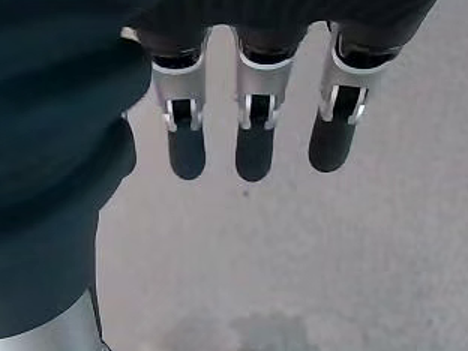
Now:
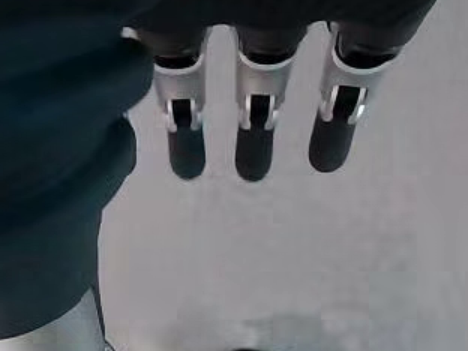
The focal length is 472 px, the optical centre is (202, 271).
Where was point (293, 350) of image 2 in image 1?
out of view
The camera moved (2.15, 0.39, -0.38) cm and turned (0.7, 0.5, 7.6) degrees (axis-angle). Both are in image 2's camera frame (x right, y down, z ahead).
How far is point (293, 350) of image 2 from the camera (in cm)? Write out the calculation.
In image 1: out of view, so can't triangulate
Estimated depth ≈ 57.9 cm
